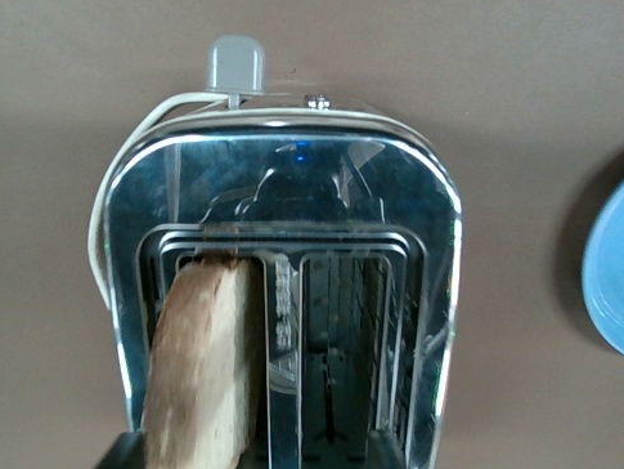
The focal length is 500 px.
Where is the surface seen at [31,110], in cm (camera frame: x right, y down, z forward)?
(-20.5, -9.0, 35.7)

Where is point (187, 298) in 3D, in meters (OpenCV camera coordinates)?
(-0.045, 0.023, 0.177)

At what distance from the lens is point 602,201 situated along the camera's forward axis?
39.0cm

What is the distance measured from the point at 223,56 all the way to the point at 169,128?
0.191ft

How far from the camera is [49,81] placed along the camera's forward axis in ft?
1.154

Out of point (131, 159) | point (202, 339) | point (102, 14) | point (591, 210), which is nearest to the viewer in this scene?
point (202, 339)

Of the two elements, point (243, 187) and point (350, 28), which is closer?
point (243, 187)

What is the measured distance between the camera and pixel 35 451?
17.83 inches

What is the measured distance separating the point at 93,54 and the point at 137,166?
203 mm

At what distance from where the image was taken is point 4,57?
34.6 centimetres

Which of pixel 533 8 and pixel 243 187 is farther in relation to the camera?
pixel 533 8

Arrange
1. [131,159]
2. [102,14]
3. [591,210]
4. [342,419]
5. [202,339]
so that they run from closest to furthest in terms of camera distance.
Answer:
[202,339]
[131,159]
[342,419]
[102,14]
[591,210]

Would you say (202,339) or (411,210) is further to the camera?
(411,210)

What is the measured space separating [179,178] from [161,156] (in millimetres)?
11

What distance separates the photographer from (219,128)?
0.191m

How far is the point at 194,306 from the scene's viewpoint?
0.176 m

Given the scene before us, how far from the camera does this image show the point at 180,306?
0.175m

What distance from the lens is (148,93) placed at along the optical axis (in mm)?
357

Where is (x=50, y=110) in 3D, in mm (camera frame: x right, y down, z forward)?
(-190, -90, 358)

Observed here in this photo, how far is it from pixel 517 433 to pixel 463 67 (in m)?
0.327

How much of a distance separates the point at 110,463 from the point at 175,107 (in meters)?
0.279

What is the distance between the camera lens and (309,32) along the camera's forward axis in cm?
34.8

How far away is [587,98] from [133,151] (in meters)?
0.323
